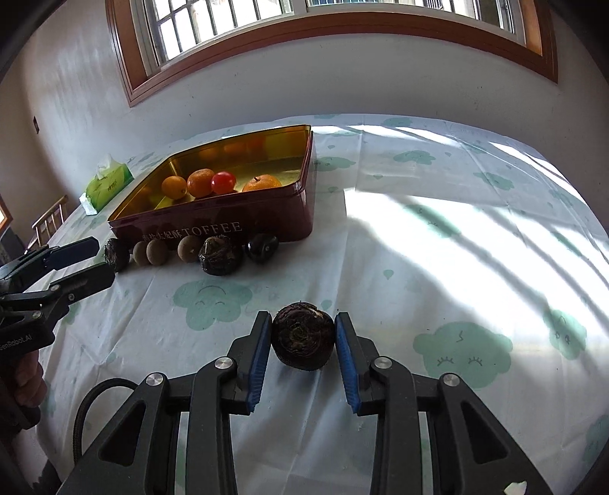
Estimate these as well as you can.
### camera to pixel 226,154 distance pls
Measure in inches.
12.4 inches.

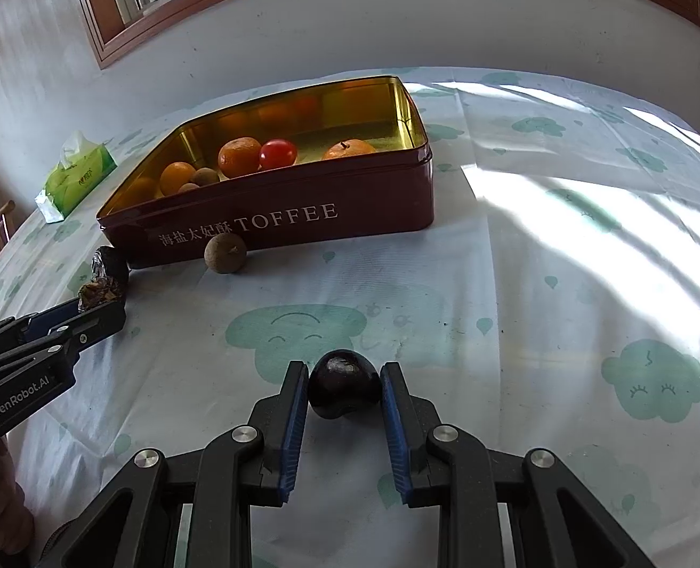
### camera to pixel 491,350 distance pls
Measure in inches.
5.1 inches.

